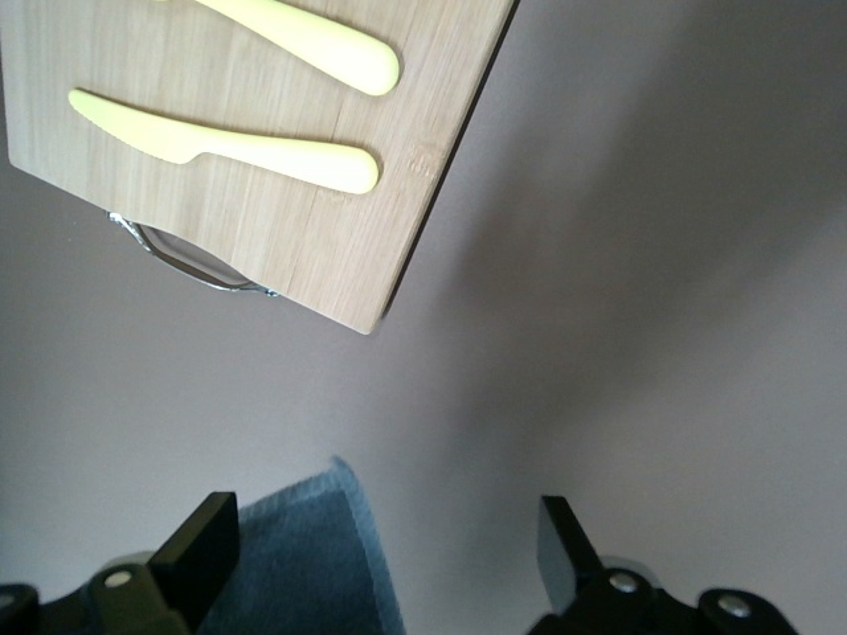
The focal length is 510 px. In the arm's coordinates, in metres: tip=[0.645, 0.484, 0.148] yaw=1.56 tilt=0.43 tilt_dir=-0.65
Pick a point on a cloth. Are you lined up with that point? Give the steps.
Cloth: pixel (310, 574)
Spot straight below the gripper: (393, 506)
Gap right in the picture ≈ -0.017 m
Gap up in the picture ≈ -0.005 m
Picture right, in the arm's axes = (cos(yaw), sin(yaw)) = (cos(1.56), sin(1.56)) = (0.011, 1.000)
Picture up, in the arm's axes = (-sin(yaw), cos(yaw)) = (-1.000, 0.011)
Move = gap right × picture right + gap up × picture up = -0.017 × (0.011, 1.000) + (-0.005) × (-1.000, 0.011) = (0.005, -0.017) m
New position = tip + move = (0.645, 0.484) + (0.005, -0.017) = (0.650, 0.467) m
Length of the move = √(0.005² + (-0.017)²) = 0.018 m
Lined up (within 0.02 m)? 0.018 < 0.02, so yes
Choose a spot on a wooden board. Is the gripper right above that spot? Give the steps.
Wooden board: pixel (324, 248)
Spot straight below the gripper: (393, 506)
Gap right in the picture ≈ -0.077 m
Gap up in the picture ≈ 0.039 m
Picture right, in the arm's axes = (cos(yaw), sin(yaw)) = (cos(1.56), sin(1.56)) = (0.011, 1.000)
Picture up, in the arm's axes = (-sin(yaw), cos(yaw)) = (-1.000, 0.011)
Move = gap right × picture right + gap up × picture up = -0.077 × (0.011, 1.000) + 0.039 × (-1.000, 0.011) = (-0.040, -0.077) m
New position = tip + move = (0.645, 0.484) + (-0.040, -0.077) = (0.605, 0.407) m
Length of the move = √((-0.040)² + (-0.077)²) = 0.087 m
Lined up (within 0.02 m)? 0.087 ≥ 0.02, so no
